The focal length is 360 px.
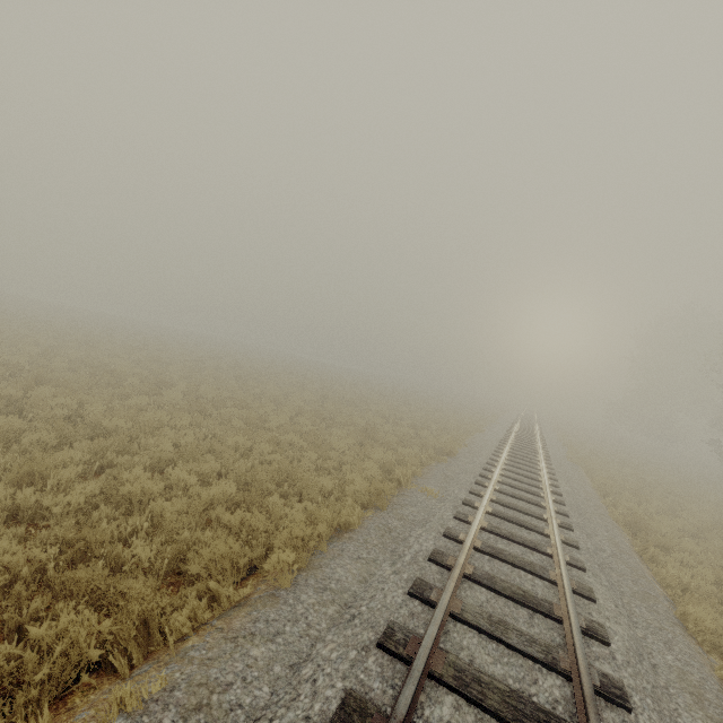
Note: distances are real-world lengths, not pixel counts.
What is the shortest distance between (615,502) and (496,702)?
40.5 ft

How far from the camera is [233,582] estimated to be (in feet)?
17.4

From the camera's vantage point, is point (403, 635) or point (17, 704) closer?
point (17, 704)

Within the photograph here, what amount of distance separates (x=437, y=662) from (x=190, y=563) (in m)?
3.36

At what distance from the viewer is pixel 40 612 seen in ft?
12.4

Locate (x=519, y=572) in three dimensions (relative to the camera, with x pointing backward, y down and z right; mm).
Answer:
(-6129, 3572, 2672)

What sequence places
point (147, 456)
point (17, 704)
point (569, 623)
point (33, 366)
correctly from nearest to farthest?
point (17, 704)
point (569, 623)
point (147, 456)
point (33, 366)

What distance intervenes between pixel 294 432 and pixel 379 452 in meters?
3.21

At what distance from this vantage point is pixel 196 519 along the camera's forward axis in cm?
607

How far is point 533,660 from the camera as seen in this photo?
4148mm

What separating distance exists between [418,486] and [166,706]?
24.9ft

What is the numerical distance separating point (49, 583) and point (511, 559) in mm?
6766

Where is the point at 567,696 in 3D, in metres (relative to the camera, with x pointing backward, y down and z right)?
(-3.78, 3.51, 2.16)

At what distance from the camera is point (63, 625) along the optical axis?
3.32 metres

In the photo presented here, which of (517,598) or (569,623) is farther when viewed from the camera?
(517,598)

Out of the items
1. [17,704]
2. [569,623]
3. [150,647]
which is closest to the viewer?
[17,704]

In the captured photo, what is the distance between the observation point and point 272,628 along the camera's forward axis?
3.93 m

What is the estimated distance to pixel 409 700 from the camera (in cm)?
305

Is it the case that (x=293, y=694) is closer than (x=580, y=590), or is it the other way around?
(x=293, y=694)

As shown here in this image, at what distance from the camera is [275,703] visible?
10.2 ft
